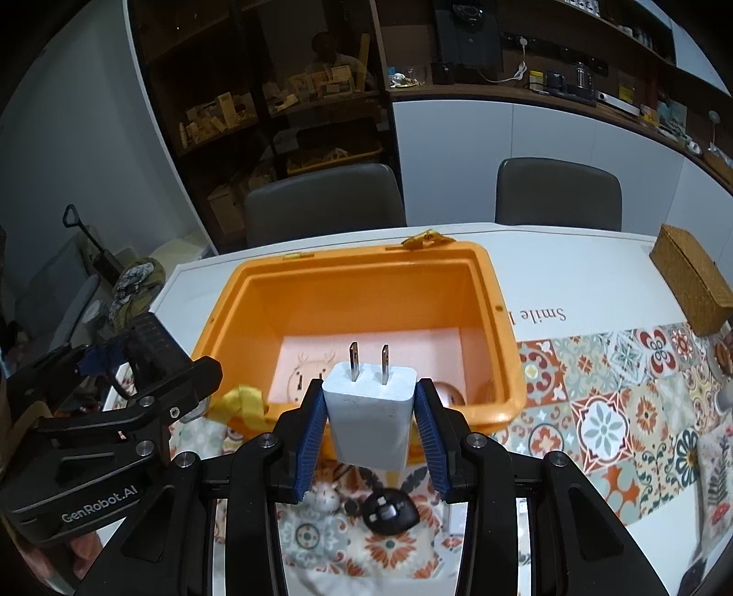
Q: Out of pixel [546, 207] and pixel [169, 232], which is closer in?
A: pixel [546, 207]
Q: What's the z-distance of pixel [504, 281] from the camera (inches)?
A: 17.2 inches
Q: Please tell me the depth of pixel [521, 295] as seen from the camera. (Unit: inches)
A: 16.1 inches
